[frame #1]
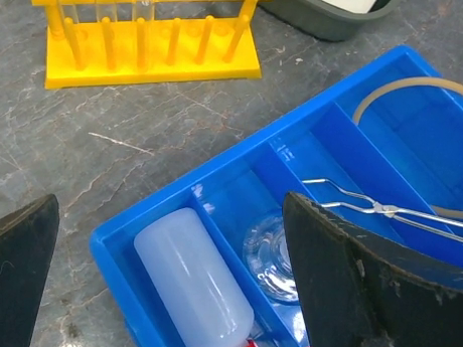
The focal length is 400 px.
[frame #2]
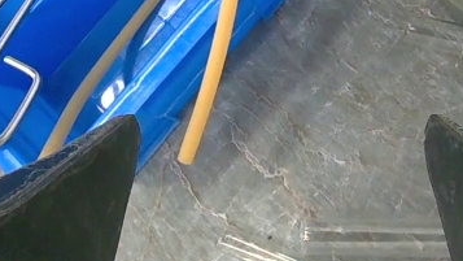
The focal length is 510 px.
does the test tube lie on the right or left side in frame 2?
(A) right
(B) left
A
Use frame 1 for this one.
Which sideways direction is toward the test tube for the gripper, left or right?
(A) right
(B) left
B
